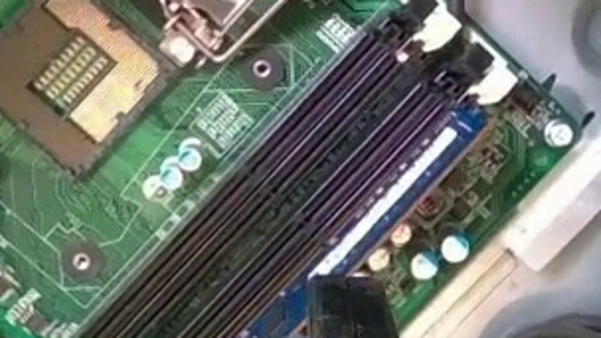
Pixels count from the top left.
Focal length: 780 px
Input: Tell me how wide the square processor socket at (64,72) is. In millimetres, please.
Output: about 41 millimetres
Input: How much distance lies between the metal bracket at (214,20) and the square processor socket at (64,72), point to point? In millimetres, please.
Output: about 44 millimetres
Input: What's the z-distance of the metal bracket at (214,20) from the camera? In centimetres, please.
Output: about 21.0 centimetres
